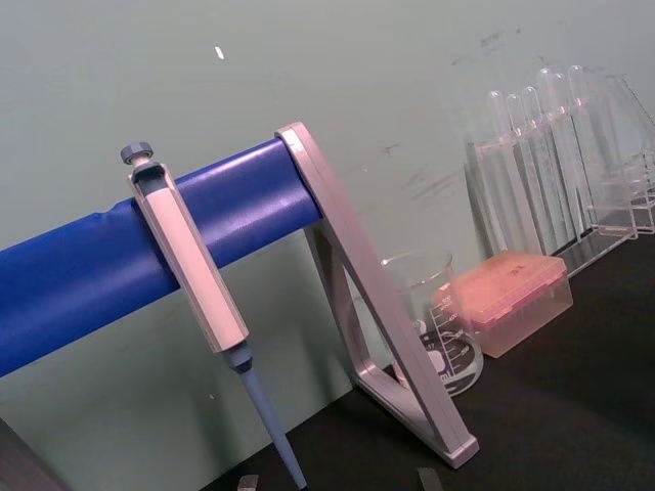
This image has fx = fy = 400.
> What depth would a depth sensor at the camera report for the surface at (480, 402)?
16.4 inches
> Distance from the surface at (480, 402) to the surface at (479, 177)?
12.4 inches
> Which is farther away in this picture, the surface at (442, 398) or the surface at (103, 352)?
the surface at (103, 352)
> Is it the surface at (479, 177) or the surface at (266, 376) that's farther from the camera?
the surface at (479, 177)
> Estimate how far from the lens the surface at (560, 104) is.
23.8 inches
> Find the depth of the surface at (520, 429).
14.6 inches
